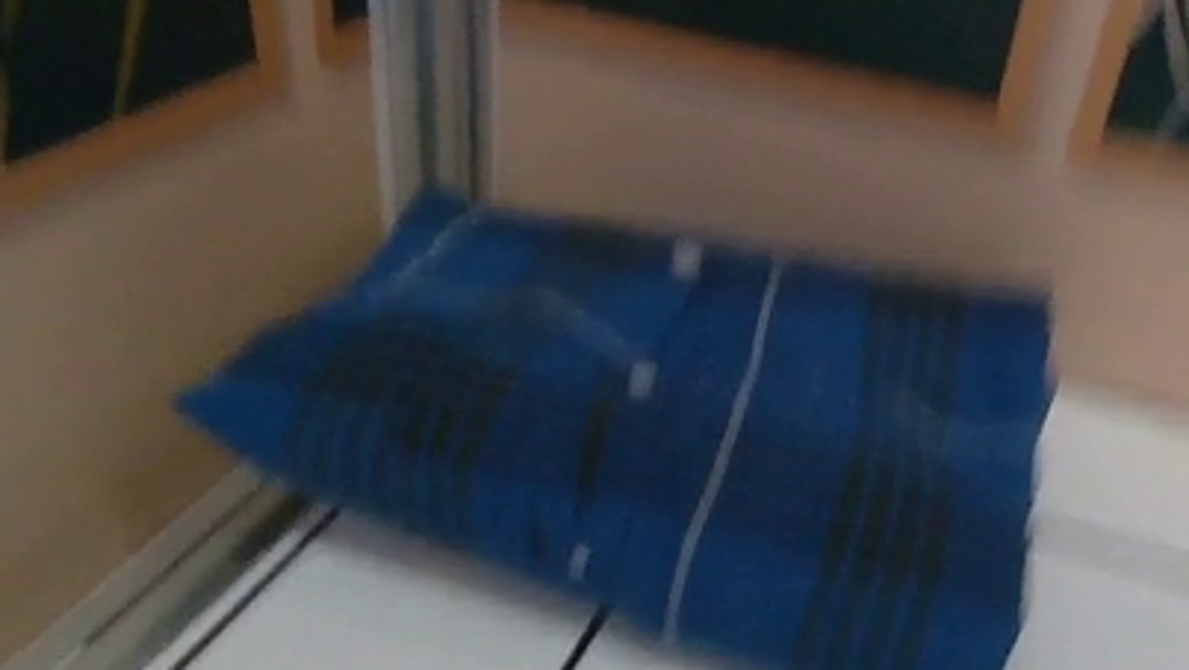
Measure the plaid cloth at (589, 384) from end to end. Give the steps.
Real size ≈ 24.5 cm
Edge pixels: (328, 301), (1028, 526)
Size in pixels = √((1028 - 328)² + (526 - 301)²) = 735 px
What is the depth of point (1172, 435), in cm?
48.9
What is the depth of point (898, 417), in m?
0.384
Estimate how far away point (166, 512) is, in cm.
40.4
